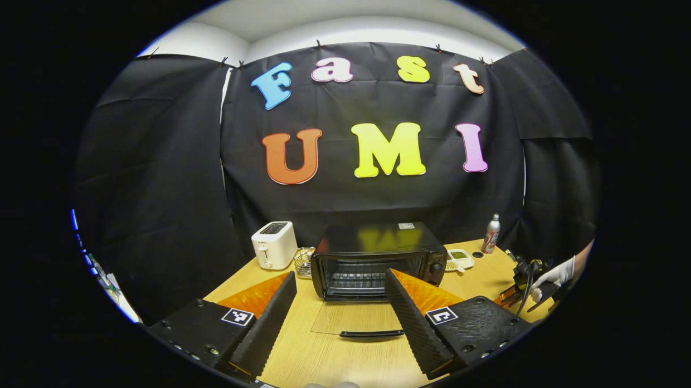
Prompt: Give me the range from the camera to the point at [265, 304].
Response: The estimated depth of the point at [265, 304] from the camera is 8.2cm.

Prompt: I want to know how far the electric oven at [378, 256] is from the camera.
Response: The electric oven at [378, 256] is at a depth of 35.8cm.

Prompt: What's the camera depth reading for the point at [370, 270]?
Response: The point at [370, 270] lies at roughly 50.3cm from the camera.

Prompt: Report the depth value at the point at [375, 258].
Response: The camera is separated from the point at [375, 258] by 35.9cm.

